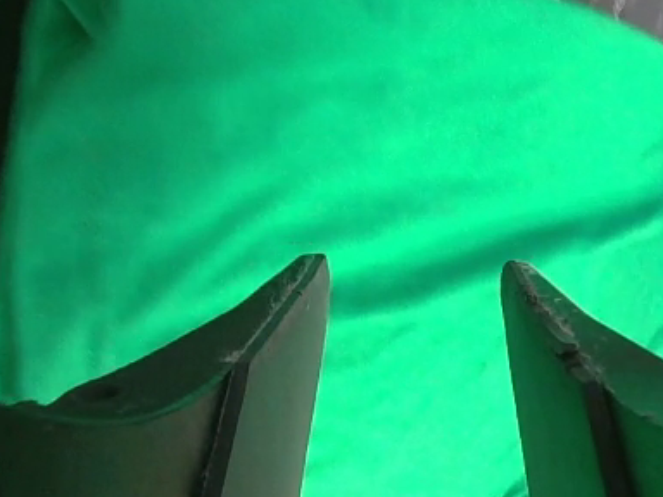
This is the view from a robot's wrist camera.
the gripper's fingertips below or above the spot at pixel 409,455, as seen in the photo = Above
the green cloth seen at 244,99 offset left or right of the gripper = Left by 4.2 centimetres
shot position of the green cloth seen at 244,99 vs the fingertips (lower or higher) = Higher
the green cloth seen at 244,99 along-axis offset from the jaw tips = 4.0 centimetres
